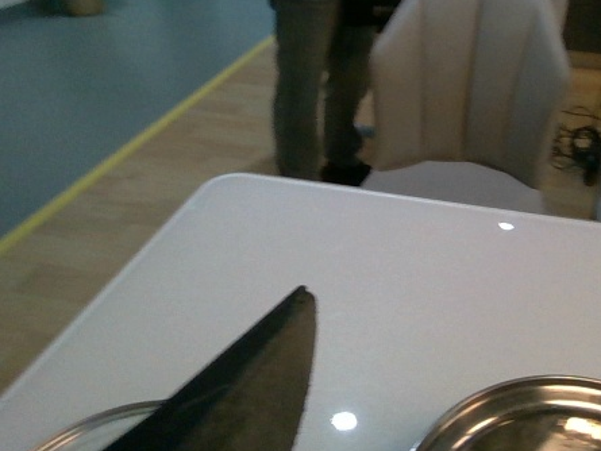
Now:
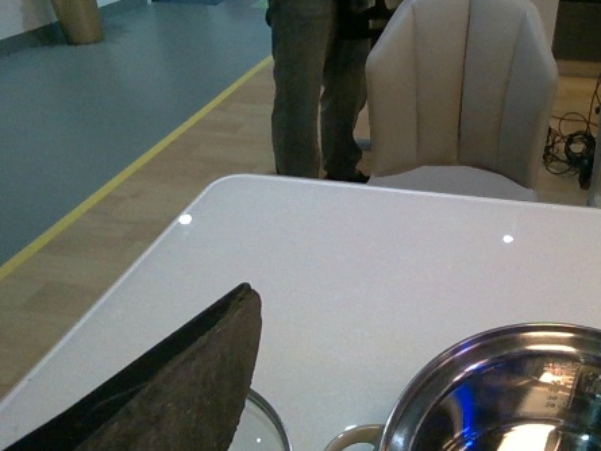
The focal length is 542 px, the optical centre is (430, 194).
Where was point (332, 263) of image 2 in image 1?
[332, 276]
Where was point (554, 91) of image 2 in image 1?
[565, 90]
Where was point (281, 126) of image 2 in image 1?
[282, 112]
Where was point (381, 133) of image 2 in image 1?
[384, 126]
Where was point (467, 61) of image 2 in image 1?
[476, 54]
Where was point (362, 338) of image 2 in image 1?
[362, 362]
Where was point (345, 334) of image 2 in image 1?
[343, 356]
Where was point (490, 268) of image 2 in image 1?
[498, 286]
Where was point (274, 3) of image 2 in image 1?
out of view
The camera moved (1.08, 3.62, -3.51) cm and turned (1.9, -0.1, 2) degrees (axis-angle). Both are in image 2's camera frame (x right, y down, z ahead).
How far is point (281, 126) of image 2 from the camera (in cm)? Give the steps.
In image 1: (282, 112)
Lens distortion: small
Corrected for the turn = (282, 112) rotated by (-1.9, 0.1, -2) degrees = (281, 135)
Disparity in y = 135 - 126 = 9 px, too small to triangulate
Depth: about 180.4 cm
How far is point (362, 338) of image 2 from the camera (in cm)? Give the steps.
In image 1: (362, 362)
Lens distortion: small
Corrected for the turn = (362, 362) rotated by (-1.9, 0.1, -2) degrees = (369, 384)
Disparity in y = 384 - 338 = 46 px
Pixels from centre = 384 - 194 = 190 px
Depth = (focal length * move down - pixels from centre * move ahead) / disparity = (542 * 3.62 - 190 * (-3.51)) / 46 = (1962.04 - (-666.9)) / 46 = 2628.94 / 46 = 57.2 cm
